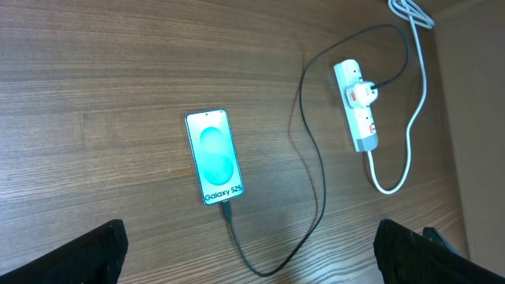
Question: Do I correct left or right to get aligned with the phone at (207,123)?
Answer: left

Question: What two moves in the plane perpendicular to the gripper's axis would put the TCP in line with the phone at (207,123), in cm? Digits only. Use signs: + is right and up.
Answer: -7.3, -8.2

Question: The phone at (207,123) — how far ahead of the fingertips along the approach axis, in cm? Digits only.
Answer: 31.4

